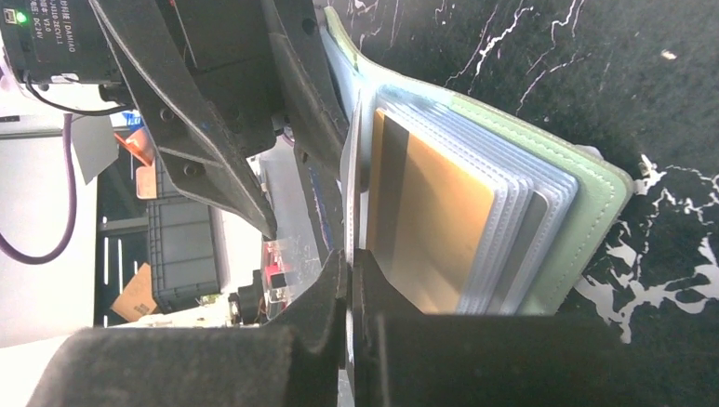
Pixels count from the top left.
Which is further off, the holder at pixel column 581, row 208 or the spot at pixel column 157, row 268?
The spot at pixel column 157, row 268
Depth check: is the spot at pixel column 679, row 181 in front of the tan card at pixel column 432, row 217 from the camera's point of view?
Yes
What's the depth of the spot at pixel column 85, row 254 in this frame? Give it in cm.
Approximately 250.4 centimetres
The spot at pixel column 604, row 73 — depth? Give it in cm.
Approximately 10.7 centimetres
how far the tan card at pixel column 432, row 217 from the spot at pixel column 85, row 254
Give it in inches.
Approximately 116.8 inches
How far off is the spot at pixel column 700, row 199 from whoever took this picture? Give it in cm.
Approximately 8.9 centimetres
